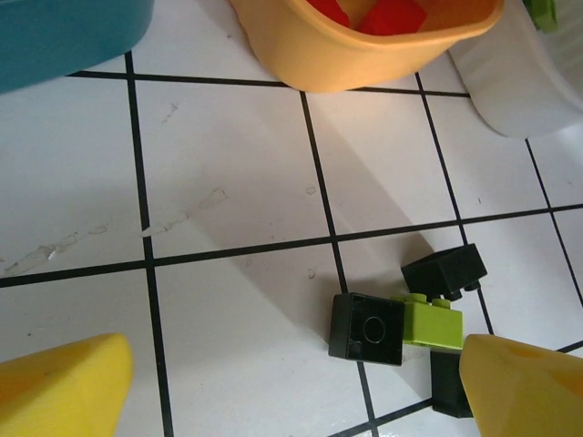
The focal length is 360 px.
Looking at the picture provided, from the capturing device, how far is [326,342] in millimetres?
190

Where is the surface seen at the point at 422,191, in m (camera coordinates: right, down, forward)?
(0.089, -0.019, 0.241)

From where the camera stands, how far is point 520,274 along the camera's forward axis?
255 millimetres

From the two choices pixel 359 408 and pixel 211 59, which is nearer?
pixel 359 408

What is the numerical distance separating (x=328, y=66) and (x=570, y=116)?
0.171 metres

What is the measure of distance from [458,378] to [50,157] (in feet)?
0.771

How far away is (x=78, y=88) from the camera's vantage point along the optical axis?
0.582 ft

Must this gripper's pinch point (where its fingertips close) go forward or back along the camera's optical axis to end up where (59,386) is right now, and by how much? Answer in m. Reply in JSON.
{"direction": "back", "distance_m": 0.027}

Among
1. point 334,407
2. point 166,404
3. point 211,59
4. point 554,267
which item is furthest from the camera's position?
point 554,267

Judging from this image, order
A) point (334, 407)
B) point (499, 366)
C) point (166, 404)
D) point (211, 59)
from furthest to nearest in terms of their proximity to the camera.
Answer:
point (211, 59)
point (334, 407)
point (166, 404)
point (499, 366)

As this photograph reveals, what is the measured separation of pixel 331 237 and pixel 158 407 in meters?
0.120

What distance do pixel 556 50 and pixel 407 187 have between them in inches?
9.48

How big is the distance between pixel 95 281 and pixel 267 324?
0.270 feet

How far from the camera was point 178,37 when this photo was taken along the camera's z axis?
205 millimetres

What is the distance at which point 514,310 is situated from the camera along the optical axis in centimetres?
24.3

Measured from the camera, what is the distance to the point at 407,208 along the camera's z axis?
23.3cm

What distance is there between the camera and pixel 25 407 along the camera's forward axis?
0.194 feet

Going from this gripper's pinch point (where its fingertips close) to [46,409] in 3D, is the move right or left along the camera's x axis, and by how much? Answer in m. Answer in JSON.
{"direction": "left", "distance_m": 0.044}

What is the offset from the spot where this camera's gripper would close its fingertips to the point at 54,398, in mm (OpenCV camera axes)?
(-44, -2, -29)

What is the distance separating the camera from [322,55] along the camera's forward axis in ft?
0.591

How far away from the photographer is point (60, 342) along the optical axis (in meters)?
0.149

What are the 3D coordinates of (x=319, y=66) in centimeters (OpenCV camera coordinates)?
(1.6, -8.2, 19.1)

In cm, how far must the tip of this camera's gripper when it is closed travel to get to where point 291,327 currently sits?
9.4

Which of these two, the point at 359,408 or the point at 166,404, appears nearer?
the point at 166,404

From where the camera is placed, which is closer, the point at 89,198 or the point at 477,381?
the point at 477,381

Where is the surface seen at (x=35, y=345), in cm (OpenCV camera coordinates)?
(-10.4, 5.1, 14.6)

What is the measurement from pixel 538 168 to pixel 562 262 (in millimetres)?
77
